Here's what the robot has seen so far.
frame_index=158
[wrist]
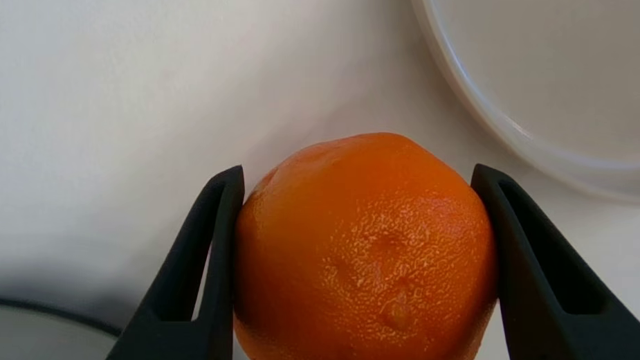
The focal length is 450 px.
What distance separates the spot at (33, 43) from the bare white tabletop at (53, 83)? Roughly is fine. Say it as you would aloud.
Fourteen millimetres

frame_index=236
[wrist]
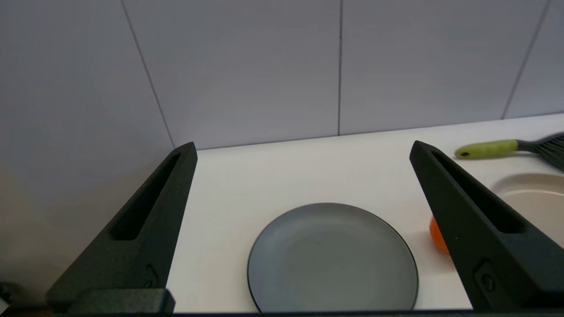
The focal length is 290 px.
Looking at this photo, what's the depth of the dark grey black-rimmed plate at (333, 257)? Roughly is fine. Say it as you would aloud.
Four hundred nine millimetres

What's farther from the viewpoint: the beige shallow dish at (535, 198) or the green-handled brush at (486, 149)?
The green-handled brush

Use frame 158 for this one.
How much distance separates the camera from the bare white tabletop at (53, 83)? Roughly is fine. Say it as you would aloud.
One hundred fifty-four millimetres

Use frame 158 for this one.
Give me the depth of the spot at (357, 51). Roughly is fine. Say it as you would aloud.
One hundred sixty-five millimetres

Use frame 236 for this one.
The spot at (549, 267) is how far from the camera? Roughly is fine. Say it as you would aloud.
Sixty-four millimetres

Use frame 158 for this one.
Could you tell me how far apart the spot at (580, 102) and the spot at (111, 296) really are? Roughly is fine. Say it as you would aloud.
One hundred ninety-eight millimetres

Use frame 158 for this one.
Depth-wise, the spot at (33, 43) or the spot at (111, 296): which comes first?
The spot at (33, 43)

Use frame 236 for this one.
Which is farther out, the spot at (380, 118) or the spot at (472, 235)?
The spot at (380, 118)

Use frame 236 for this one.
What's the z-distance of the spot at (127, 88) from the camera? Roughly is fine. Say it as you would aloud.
Five hundred ninety-seven millimetres

